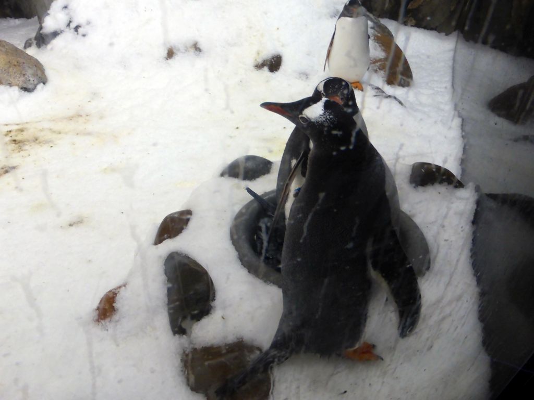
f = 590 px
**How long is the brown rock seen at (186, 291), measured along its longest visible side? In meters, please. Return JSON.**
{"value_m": 0.20}

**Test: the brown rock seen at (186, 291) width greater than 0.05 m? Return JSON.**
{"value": true}

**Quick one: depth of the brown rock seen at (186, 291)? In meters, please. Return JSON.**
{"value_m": 1.50}

